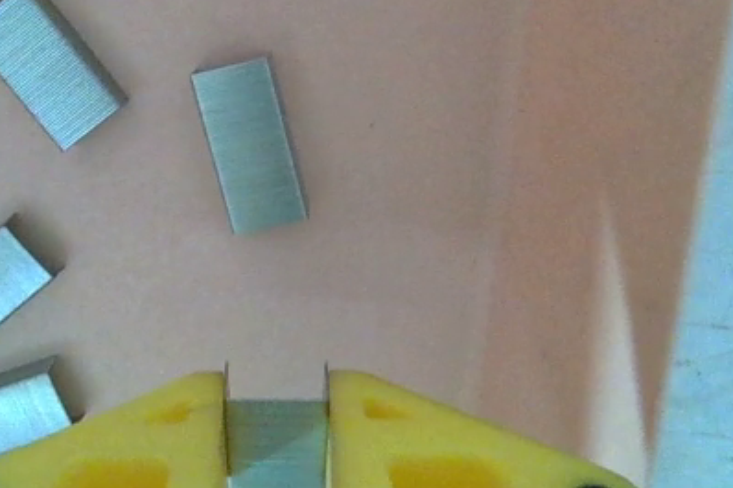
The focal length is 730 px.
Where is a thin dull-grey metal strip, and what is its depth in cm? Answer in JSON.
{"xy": [23, 35], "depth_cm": 11.2}
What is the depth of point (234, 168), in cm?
11.5
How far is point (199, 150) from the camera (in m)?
0.119
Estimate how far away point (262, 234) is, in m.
0.122
